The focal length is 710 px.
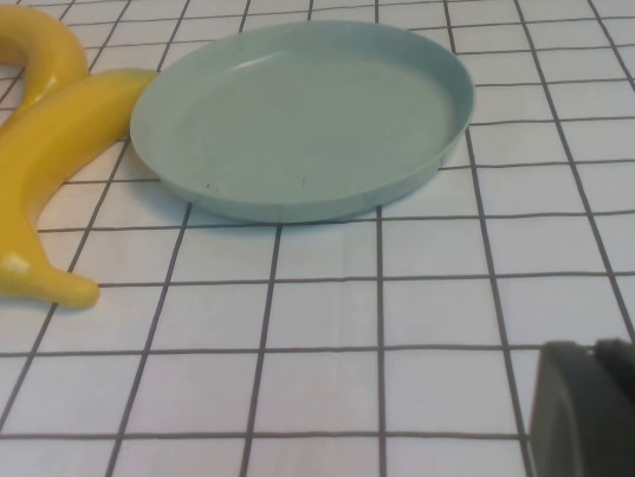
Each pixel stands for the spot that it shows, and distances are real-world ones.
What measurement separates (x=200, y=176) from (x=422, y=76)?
0.148 meters

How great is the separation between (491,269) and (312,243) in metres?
0.082

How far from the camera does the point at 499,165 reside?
0.371 metres

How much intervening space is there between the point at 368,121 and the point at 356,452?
20.7 centimetres

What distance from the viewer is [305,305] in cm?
30.5

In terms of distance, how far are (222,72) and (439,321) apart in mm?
233

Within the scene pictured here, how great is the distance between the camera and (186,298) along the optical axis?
313 mm

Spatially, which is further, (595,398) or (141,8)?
(141,8)

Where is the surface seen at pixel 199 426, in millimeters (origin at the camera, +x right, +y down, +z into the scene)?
(-44, 70, 262)

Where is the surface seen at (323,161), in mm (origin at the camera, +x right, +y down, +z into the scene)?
(3, -41, 377)

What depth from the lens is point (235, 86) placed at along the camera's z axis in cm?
44.0

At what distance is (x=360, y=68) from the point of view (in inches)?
17.53

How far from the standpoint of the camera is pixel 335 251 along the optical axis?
33.0cm

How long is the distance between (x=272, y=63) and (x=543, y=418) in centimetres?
37.7

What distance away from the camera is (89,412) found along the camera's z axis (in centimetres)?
27.0

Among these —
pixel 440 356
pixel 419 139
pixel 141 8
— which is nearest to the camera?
pixel 440 356

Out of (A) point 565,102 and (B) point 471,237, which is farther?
(A) point 565,102

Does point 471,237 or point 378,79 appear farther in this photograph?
point 378,79

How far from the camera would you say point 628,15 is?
0.484m

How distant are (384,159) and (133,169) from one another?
137 millimetres

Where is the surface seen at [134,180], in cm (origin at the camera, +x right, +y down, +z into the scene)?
(-9.8, -3.1, 38.1)

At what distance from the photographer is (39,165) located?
13.85 inches

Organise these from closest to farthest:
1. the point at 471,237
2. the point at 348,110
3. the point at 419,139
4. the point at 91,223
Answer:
the point at 471,237 < the point at 91,223 < the point at 419,139 < the point at 348,110
